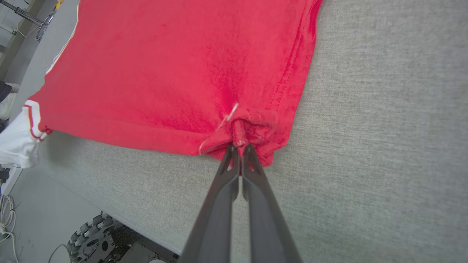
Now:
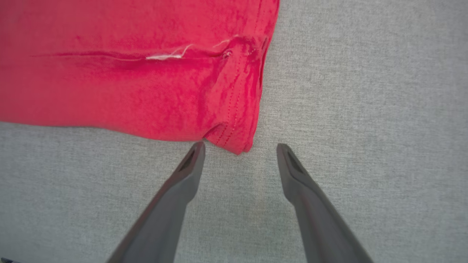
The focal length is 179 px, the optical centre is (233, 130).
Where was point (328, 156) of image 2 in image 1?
[403, 111]
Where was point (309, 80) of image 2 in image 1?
[374, 28]
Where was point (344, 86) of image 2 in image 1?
[422, 30]
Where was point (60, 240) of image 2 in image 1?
[131, 186]
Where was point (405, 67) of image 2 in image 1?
out of view
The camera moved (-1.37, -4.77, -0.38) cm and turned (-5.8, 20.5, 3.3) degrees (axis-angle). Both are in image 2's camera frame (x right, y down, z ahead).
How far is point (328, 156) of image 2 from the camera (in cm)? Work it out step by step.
In image 1: (403, 111)
Lens distortion: too large to triangulate
Depth by eye ≈ 13.5 cm
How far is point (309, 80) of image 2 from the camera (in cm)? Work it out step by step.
In image 1: (374, 28)
Lens distortion: too large to triangulate
Depth by eye ≈ 13.9 cm
